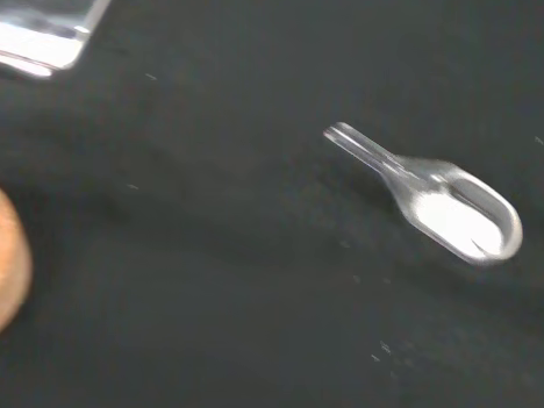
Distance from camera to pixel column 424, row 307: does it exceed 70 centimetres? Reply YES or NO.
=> NO.
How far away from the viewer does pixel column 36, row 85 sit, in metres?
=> Depth: 0.364 metres.
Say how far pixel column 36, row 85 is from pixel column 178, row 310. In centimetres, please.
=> They're about 14.2 centimetres apart.
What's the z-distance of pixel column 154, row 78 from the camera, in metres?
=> Roughly 0.376 metres from the viewpoint.
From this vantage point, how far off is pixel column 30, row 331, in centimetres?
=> Roughly 29.9 centimetres.
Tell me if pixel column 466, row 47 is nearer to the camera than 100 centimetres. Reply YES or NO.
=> YES.
